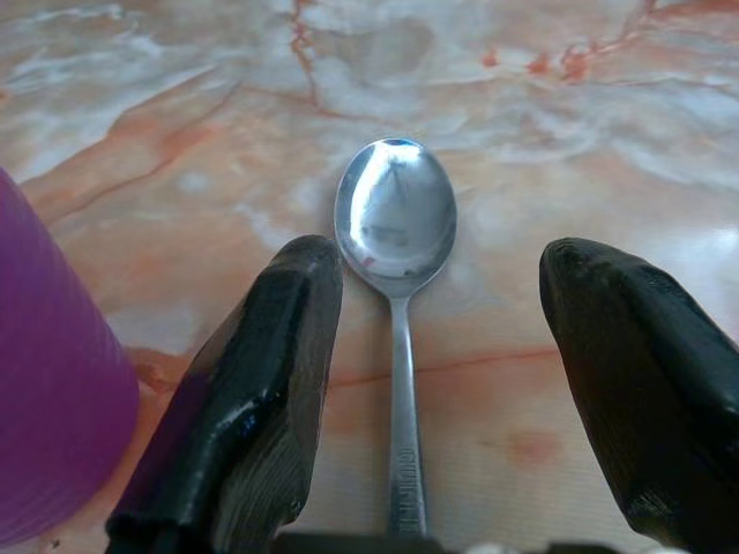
Say the depth of the metal spoon seen at column 396, row 225. 6.0 inches
Distance of the spot at pixel column 355, row 132 relative to the metal spoon seen at column 396, row 225? 2.8 inches
how far past the spot at pixel column 355, row 132 is the spot at pixel column 383, row 22, depth-wise 2.7 inches
